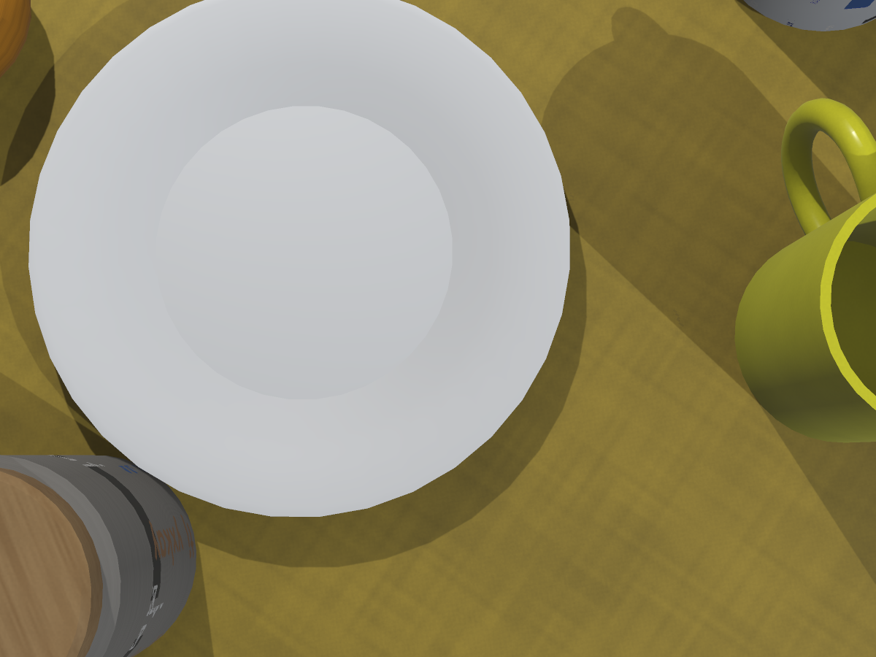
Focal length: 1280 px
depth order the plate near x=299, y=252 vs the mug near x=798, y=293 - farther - the plate
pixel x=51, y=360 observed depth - 43.4 centimeters
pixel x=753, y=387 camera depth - 44.7 centimeters
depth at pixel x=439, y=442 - 43.4 centimeters
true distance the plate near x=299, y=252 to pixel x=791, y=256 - 16.8 centimeters
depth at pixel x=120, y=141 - 44.8 centimeters
